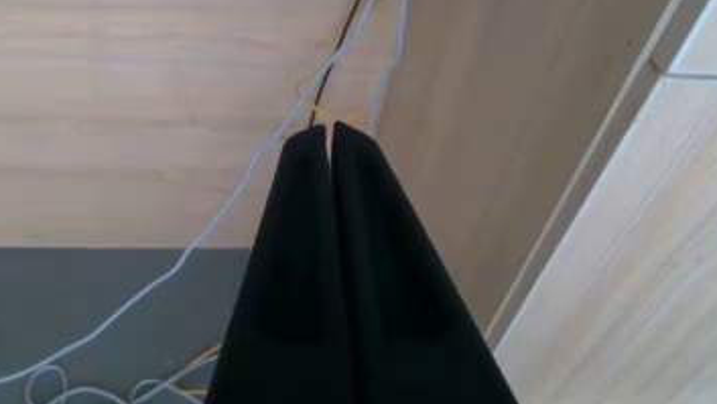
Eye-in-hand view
Pixel column 96, row 297 is less than 2000 mm from camera, true?
Answer: Yes
How far into the scene is pixel column 573, row 390, counting from the camera?
Answer: Around 676 mm
how far apart pixel column 533, row 173 and pixel column 275, row 90
Answer: Around 507 mm
What's the z-distance of pixel column 159, row 116 from the camera?
Answer: Around 952 mm
Pick the farther one: pixel column 604, row 124 or pixel column 646, row 281.
Answer: Pixel column 646, row 281
closer to camera: pixel column 533, row 173 or pixel column 275, row 90?
Answer: Pixel column 533, row 173
Please determine how far apart pixel column 604, row 124 and pixel column 573, row 390 are.
Answer: Around 336 mm
